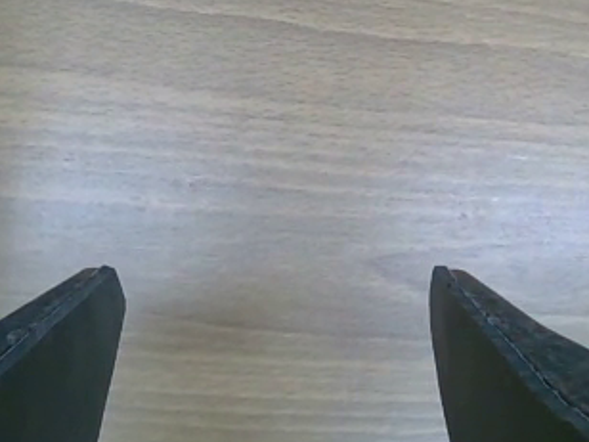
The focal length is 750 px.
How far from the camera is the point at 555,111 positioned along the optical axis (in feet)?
0.871

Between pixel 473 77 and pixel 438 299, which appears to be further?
pixel 473 77

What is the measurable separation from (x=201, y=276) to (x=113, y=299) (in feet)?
0.308

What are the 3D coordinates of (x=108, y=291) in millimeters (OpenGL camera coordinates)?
(-36, -14, -146)

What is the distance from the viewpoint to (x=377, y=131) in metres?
0.256

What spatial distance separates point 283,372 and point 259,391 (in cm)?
1.0

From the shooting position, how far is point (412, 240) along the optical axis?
0.837 ft

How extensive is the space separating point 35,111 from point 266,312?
99 millimetres

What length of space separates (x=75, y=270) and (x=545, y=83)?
175 mm

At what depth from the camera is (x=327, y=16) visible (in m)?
0.257

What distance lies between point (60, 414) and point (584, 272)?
0.202 metres

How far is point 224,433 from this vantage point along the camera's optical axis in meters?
0.242

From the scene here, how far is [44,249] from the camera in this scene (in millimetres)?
238

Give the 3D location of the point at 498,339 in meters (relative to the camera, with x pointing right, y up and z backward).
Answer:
(0.028, -0.016, -0.103)

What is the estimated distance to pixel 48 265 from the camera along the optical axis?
0.781ft

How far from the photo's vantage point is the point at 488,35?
264mm

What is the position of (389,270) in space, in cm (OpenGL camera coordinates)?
(3.2, -1.7, -25.3)

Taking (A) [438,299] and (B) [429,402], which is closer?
(A) [438,299]

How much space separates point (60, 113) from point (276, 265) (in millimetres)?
86

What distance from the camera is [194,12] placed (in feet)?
0.821
